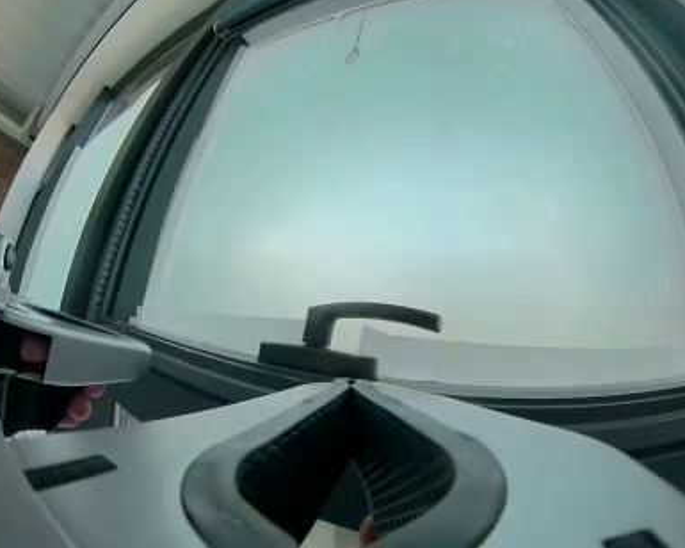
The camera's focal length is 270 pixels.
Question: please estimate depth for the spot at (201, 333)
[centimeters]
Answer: From the viewpoint of this photo, the spot at (201, 333) is 33.6 centimeters away.

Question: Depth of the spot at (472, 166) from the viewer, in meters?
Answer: The distance from the camera to the spot at (472, 166) is 0.262 meters.

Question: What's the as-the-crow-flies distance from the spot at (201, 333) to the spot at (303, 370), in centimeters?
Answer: Taking depth into account, the spot at (201, 333) and the spot at (303, 370) are 18.9 centimeters apart.

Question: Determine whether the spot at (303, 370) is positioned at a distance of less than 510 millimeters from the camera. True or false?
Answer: True

